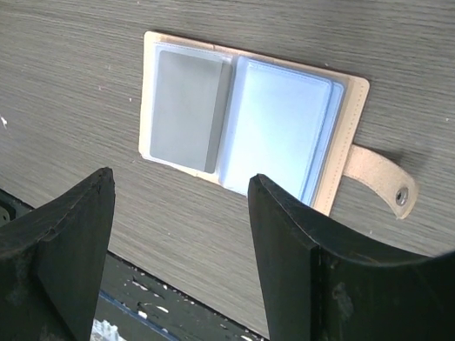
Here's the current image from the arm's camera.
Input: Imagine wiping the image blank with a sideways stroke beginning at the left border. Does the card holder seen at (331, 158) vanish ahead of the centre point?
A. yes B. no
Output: B.
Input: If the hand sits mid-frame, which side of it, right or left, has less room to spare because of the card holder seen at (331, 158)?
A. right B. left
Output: A.
